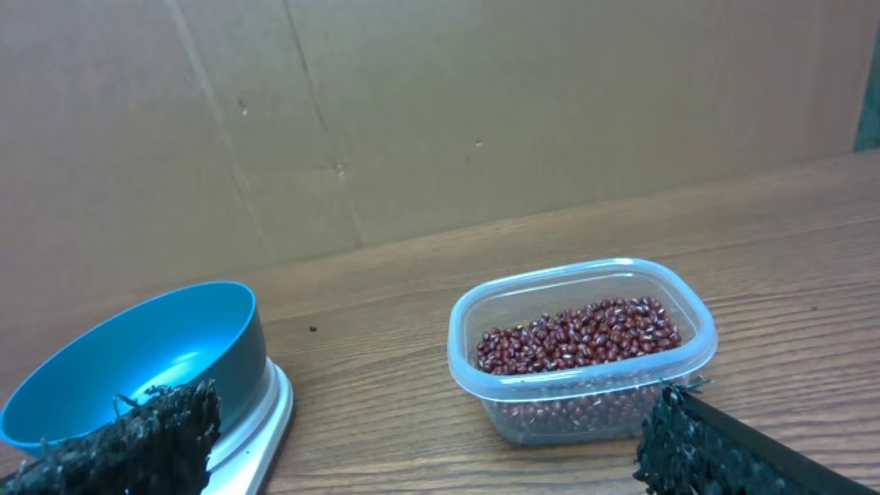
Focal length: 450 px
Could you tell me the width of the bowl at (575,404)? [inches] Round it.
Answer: approximately 6 inches
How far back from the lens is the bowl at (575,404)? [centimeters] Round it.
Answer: approximately 25 centimeters
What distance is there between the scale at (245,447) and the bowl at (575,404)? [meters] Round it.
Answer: approximately 0.23 meters
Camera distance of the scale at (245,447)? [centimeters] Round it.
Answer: approximately 31 centimeters
